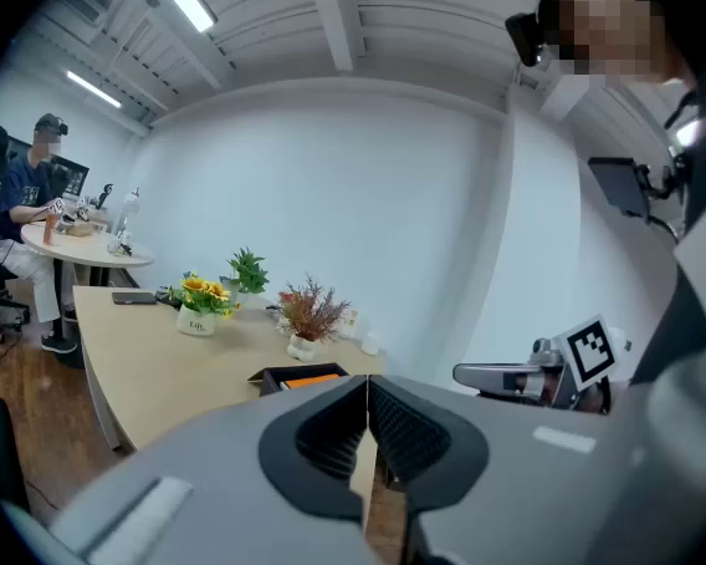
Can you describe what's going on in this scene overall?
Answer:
A gripper with dark jaws is in front of a light wooden table that holds potted plants and a dark box. On the left, a person wearing a cap and a dark top sits at a round table, and another person is partly visible at the upper right. The room has plain white walls, a beamed white ceiling and a wood-look floor.
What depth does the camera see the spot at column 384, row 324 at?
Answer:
approx. 1.082 m
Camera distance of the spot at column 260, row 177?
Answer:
approx. 1.327 m
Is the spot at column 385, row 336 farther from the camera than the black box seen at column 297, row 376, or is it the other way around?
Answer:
the spot at column 385, row 336
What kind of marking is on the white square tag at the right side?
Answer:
It has a blocky black-and-white pattern, like a fiducial marker.
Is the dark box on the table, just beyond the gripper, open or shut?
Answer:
It's open.
